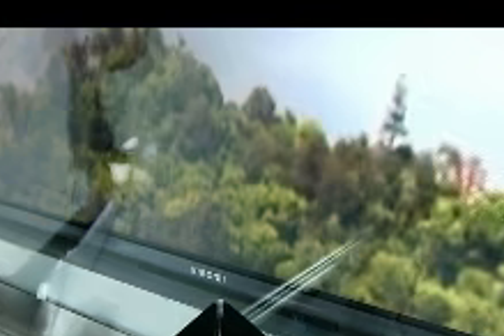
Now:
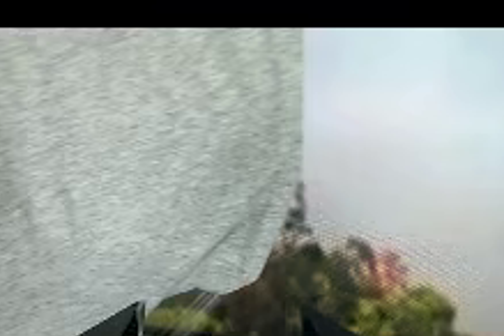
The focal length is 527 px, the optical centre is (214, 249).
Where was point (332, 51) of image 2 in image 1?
out of view
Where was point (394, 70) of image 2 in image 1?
out of view
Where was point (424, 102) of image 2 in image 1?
out of view
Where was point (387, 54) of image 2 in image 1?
out of view
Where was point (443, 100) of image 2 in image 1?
out of view
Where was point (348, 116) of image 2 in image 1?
out of view
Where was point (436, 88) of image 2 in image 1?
out of view
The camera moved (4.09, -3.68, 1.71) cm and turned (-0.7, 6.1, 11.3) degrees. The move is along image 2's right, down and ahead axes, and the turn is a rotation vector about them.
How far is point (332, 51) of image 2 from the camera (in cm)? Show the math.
Same point in image 1: out of view, so can't triangulate
Depth by eye: about 20.0 cm
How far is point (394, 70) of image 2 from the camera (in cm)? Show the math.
Same point in image 1: out of view, so can't triangulate
Depth by eye: about 19.4 cm
